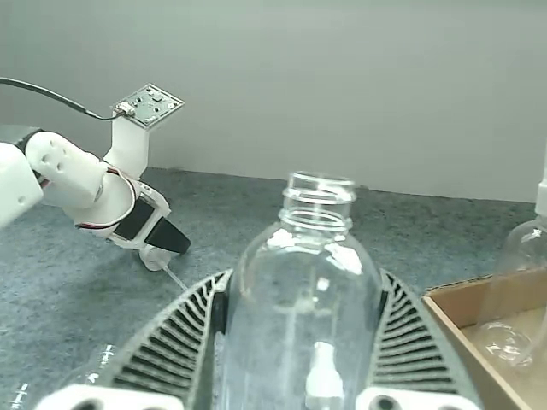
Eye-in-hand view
Seen from the camera, the spot at pixel (305, 99) lies at a depth of 442 mm.
When the spot at pixel (301, 330) and the spot at pixel (269, 15) are compared by distance to the camera, the closer is the spot at pixel (301, 330).
The vector from the spot at pixel (325, 334) to the spot at pixel (497, 296) has a length of 224 mm.
Looking through the camera, the spot at pixel (160, 166) is about 533 mm away.
For the spot at pixel (325, 334) versus the spot at pixel (497, 296), closer to the camera is the spot at pixel (325, 334).
